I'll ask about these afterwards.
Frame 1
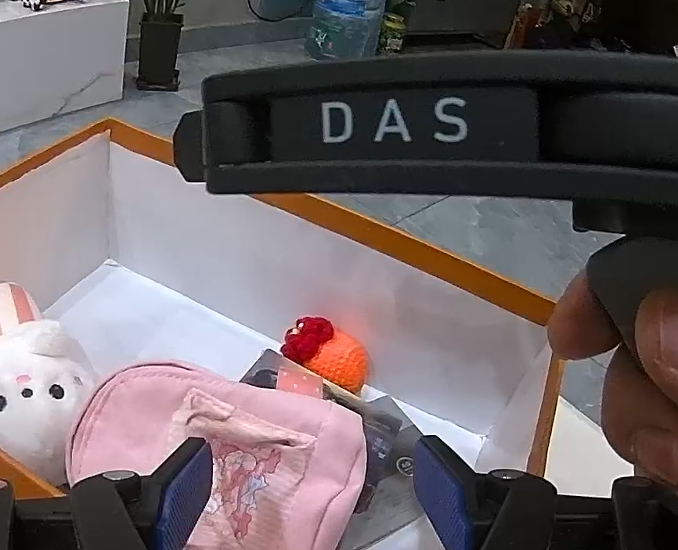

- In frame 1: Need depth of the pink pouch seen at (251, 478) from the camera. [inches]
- About 8.5in.
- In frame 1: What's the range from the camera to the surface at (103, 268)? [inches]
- About 15.5in.
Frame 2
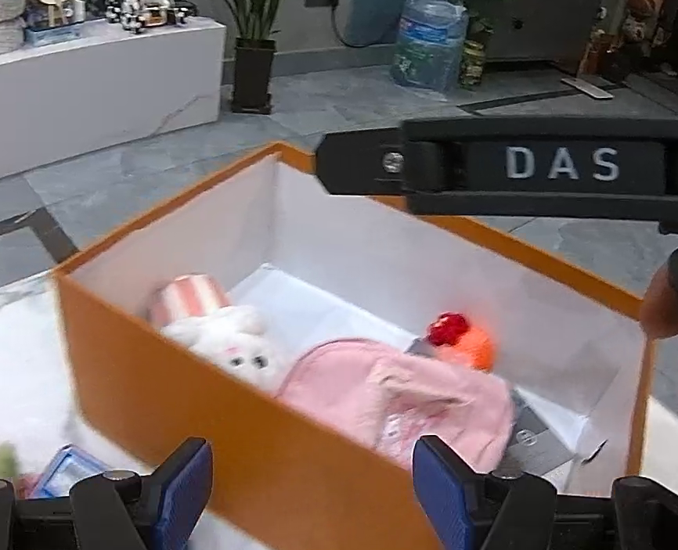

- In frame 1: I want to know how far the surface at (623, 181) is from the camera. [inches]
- About 2.6in.
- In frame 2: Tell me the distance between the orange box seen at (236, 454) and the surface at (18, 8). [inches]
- About 54.5in.
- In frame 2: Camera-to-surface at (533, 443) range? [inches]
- About 15.0in.
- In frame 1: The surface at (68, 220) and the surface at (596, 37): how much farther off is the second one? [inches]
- About 167.7in.
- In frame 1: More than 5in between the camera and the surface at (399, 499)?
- Yes.
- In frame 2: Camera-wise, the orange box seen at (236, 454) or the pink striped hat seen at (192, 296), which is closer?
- The orange box.
